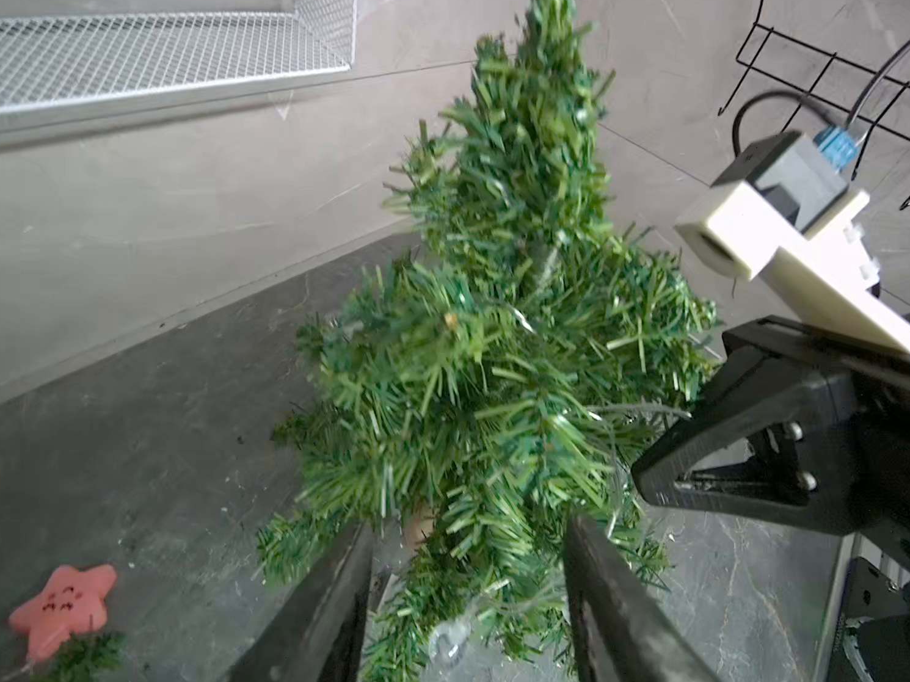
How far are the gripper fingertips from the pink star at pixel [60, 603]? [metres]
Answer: 0.41 metres
